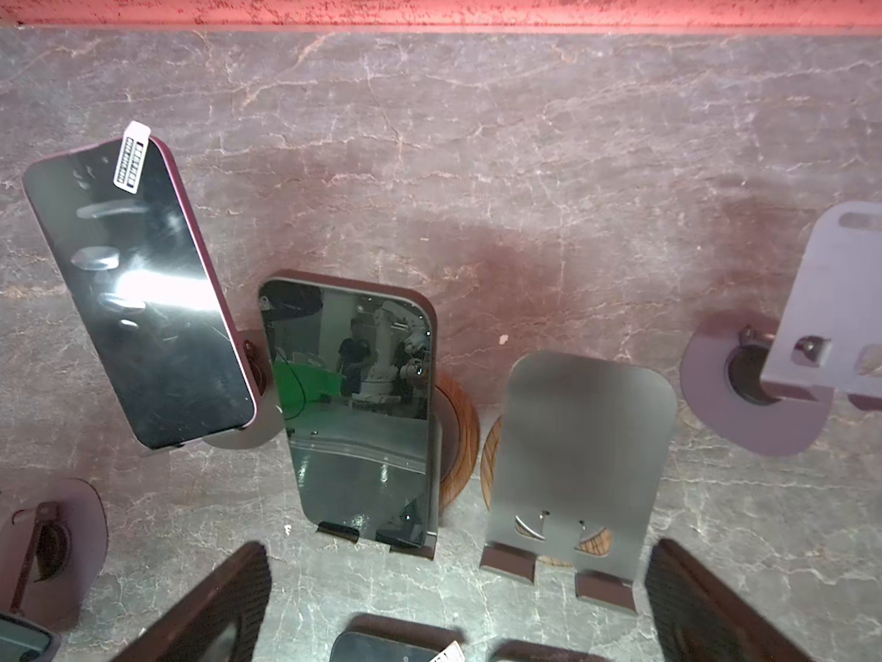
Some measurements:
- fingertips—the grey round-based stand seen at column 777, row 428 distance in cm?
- 24.0 cm
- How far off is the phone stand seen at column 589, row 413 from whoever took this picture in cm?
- 16.4 cm
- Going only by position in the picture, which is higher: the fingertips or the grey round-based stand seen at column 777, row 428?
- the grey round-based stand seen at column 777, row 428
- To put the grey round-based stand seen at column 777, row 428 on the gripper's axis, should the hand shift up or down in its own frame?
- down
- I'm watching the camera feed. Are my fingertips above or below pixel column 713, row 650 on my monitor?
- above
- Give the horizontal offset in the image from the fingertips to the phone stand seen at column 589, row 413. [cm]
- 5.9 cm right
